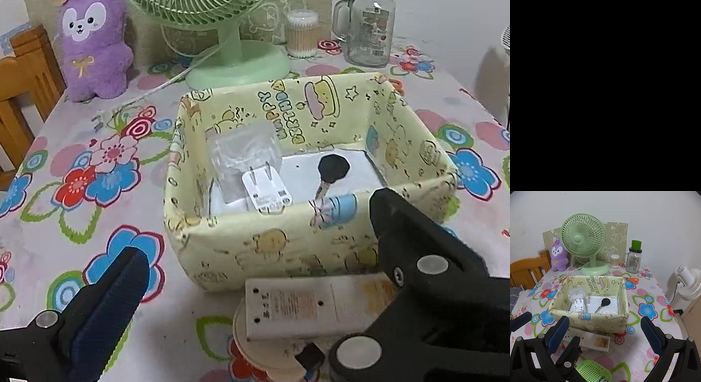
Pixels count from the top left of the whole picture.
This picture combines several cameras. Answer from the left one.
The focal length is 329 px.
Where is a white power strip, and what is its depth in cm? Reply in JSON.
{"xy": [302, 307], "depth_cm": 20.4}
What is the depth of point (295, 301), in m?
0.208
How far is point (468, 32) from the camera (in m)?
0.670
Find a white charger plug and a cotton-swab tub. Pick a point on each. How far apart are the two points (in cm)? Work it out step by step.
White charger plug: at (267, 191), depth ≈ 24.6 cm
Cotton-swab tub: at (302, 33), depth ≈ 53.5 cm
Gap in the image plane ≈ 24.3 cm
Depth gap = 53.5 − 24.6 = 28.9 cm
Total distance = √(gap in the image plane² + depth gap²) = √(24.3² + 28.9²) = 37.8 cm
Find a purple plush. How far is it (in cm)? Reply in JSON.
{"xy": [93, 35], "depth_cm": 44.1}
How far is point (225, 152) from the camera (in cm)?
25.5
